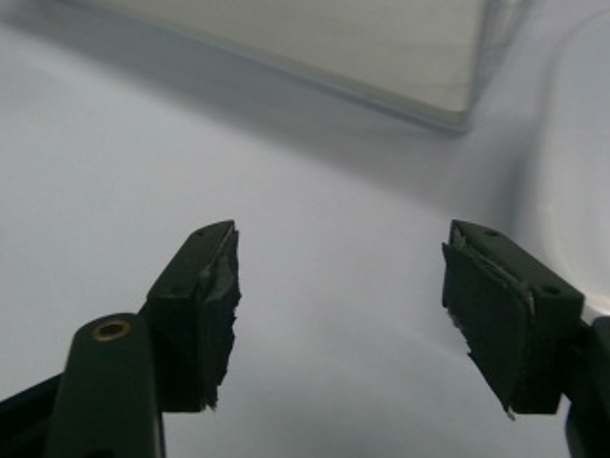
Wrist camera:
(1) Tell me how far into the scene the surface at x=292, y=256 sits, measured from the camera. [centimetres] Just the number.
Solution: 21.0
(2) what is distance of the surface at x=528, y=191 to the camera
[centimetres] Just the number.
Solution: 19.0
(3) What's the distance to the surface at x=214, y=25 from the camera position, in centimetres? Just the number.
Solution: 26.3
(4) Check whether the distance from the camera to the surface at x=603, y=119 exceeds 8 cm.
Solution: Yes.
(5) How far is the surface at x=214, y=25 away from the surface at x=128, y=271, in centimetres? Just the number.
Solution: 16.2
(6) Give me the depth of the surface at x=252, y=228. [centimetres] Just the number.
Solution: 22.1
